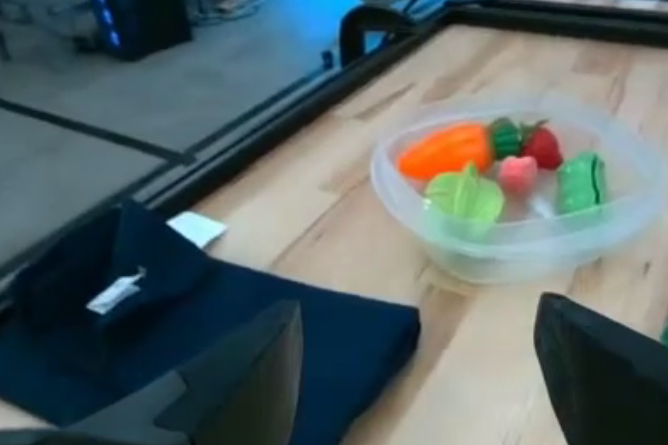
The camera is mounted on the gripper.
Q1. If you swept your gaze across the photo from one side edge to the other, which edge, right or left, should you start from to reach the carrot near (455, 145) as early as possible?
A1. Right

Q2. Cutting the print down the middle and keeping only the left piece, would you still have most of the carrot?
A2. No

